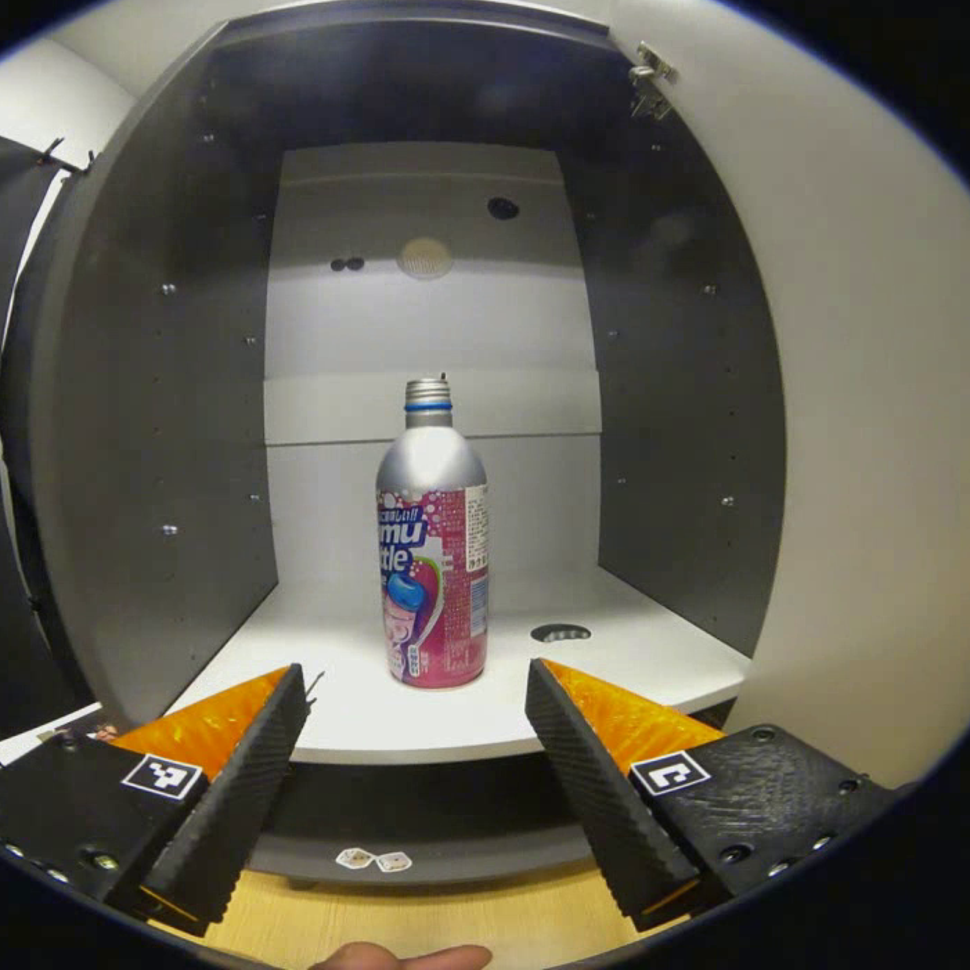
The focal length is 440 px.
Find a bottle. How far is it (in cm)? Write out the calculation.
Pixel: (432, 487)
Edge pixels: (379, 532), (485, 530)
Span in pixels = √((485 - 379)² + (532 - 530)²) = 106 px
True span ≈ 5.6 cm
Depth = focal length · true span / span in pixels = 440 · 5.6 / 106 = 23.2 cm
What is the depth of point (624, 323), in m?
0.362
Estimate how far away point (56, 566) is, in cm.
13.1
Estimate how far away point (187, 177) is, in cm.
20.3
